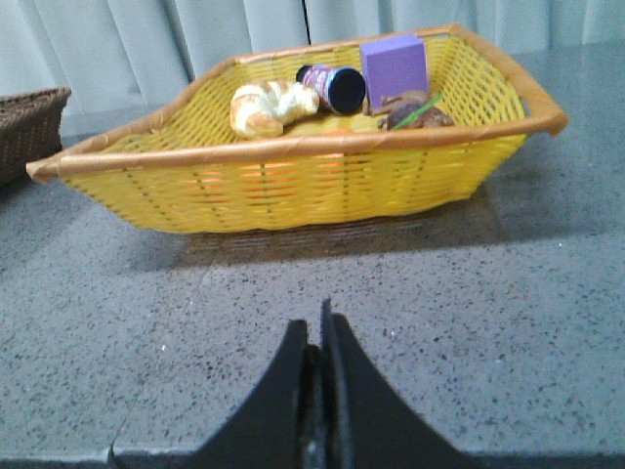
Give the depth of the spot at x=382, y=283 relative to the camera. Answer in a sentence. Answer: The distance between the lens and the spot at x=382, y=283 is 0.262 m.
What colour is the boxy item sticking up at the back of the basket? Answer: Purple.
So how far is the spot at x=382, y=283 from the yellow basket located at x=294, y=176? Answer in a sentence. Answer: As the crow flies, the spot at x=382, y=283 to the yellow basket located at x=294, y=176 is 0.076 m.
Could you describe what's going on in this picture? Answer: A woven basket with a tan rim sits on a grey speckled surface, holding a croissant-like item, a dark cylindrical container, a purple block and a few other things. Part of a dark brown basket shows at the left edge, and a pale, panelled backdrop is behind. The dark tips of a gripper point in from the bottom of the view.
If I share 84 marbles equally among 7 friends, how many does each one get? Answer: Each friend gets 12 marbles.
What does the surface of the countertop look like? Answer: Grey with fine speckles.
How far away from the viewer does the spot at x=449, y=83 sit? Answer in a sentence. Answer: The range from the camera to the spot at x=449, y=83 is 0.483 m.
